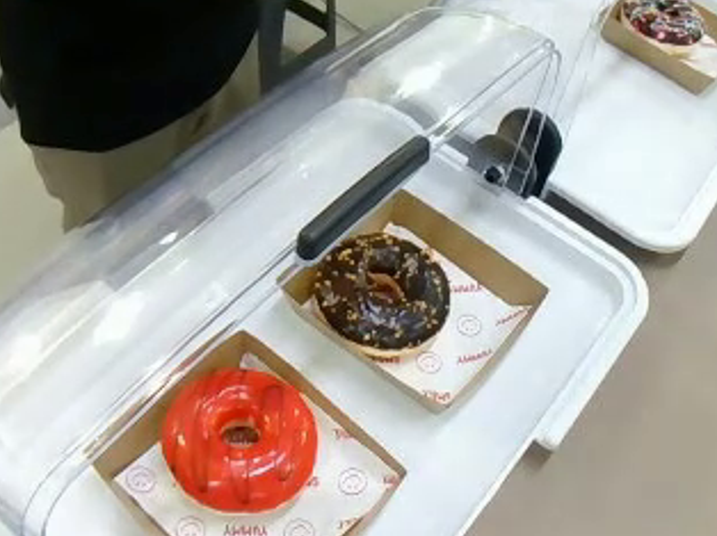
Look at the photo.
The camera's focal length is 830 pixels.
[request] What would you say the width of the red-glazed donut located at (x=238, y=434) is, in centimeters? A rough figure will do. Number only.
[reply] 9
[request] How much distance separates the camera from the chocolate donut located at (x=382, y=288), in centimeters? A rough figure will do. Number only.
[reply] 59
